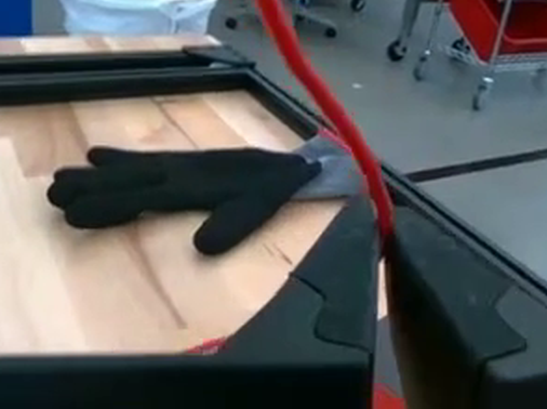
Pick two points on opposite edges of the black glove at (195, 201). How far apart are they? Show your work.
Real span: about 15.1 cm
Opposite edges: (49, 201), (287, 201)
Span in pixels = 287 - 49 = 238 px
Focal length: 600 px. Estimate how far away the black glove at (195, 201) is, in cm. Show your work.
Distance = focal length * real span / span in pixels = 600 * 15.1 / 238 = 38.1 cm
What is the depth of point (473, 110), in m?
2.949
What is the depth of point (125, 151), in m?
0.437
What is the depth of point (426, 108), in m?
2.842
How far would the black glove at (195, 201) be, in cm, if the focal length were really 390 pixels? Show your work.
Distance = focal length * real span / span in pixels = 390 * 15.1 / 238 = 24.7 cm
